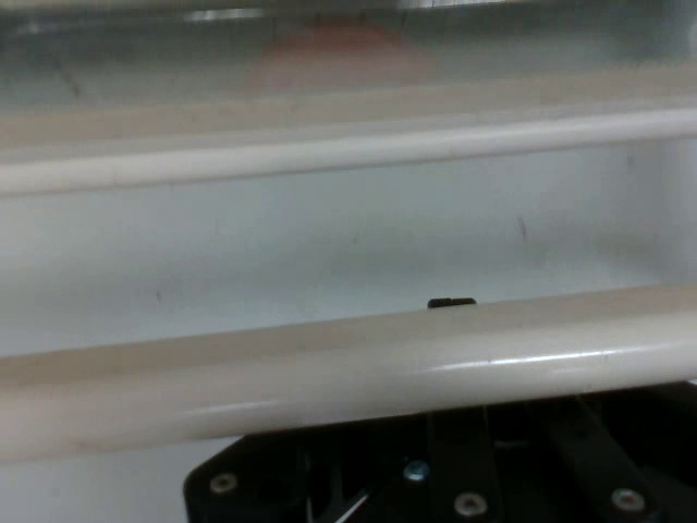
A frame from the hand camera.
The depth at the spot at (x=254, y=318) is 0.259 metres.
